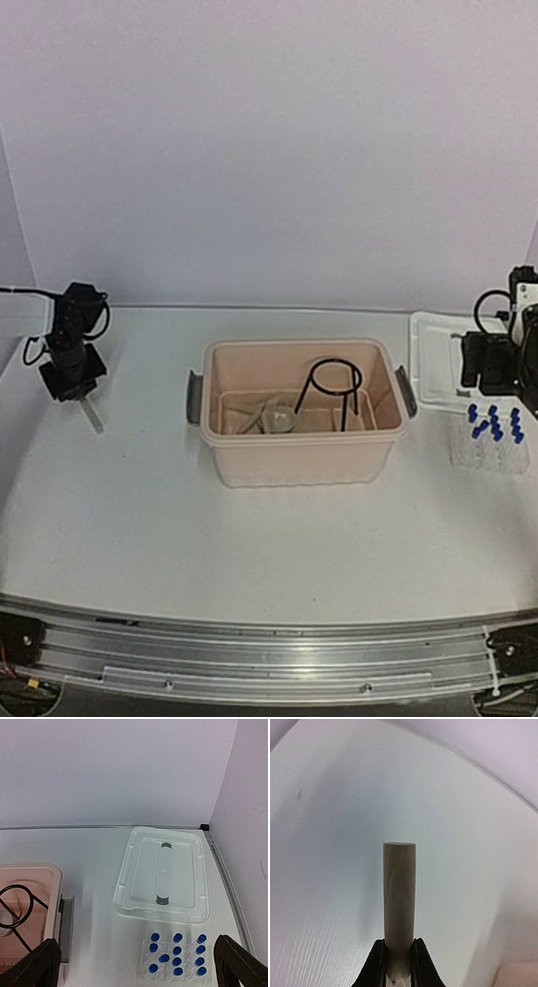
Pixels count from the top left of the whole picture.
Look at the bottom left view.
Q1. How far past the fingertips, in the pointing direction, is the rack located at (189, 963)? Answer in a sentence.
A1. The approach depth from the fingertips to the rack located at (189, 963) is about 13 cm.

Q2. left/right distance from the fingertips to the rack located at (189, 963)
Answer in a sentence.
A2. Measured sideways from the fingers, the position of the rack located at (189, 963) is 10 cm to the right.

